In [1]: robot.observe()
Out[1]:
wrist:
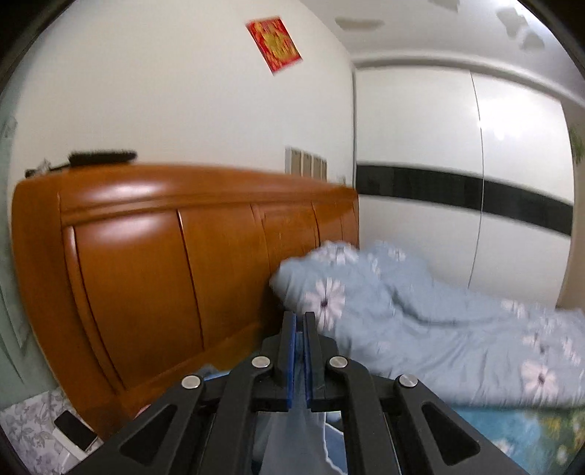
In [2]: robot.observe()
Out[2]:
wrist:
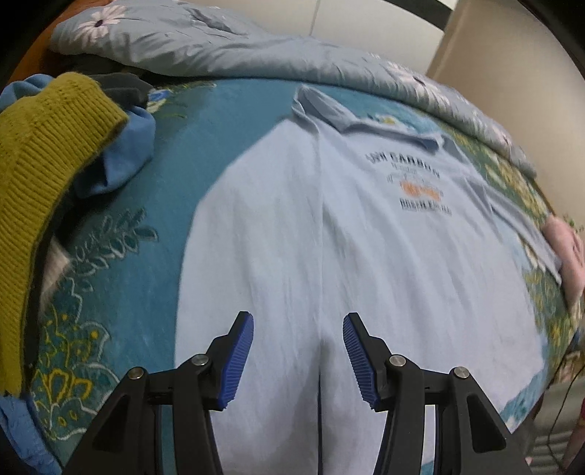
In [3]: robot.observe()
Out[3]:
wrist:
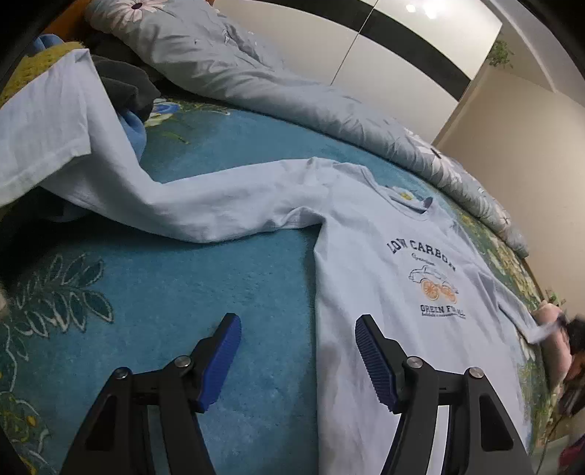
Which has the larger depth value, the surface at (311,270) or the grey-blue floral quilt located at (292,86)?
The grey-blue floral quilt located at (292,86)
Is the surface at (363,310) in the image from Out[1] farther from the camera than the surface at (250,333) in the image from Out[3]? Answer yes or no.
Yes
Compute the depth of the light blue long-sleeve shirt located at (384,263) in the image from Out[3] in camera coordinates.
20.9 cm
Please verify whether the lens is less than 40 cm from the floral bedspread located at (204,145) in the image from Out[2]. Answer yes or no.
Yes
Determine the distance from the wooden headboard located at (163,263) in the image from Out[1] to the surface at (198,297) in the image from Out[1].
12.4 cm
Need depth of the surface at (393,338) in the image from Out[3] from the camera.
14.8 cm
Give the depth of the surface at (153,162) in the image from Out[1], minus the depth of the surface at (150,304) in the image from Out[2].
37.9 cm
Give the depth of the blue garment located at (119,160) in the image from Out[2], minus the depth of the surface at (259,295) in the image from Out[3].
2.5 cm
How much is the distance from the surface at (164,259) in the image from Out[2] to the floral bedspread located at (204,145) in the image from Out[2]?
15.8 cm
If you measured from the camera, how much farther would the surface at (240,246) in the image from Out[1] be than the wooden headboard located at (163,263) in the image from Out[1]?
18.8 cm
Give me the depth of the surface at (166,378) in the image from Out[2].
6.3 cm
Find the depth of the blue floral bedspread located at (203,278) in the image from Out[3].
13.7 cm
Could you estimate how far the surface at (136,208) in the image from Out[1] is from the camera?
40.1 cm
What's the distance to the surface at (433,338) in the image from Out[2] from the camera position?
14.1 cm
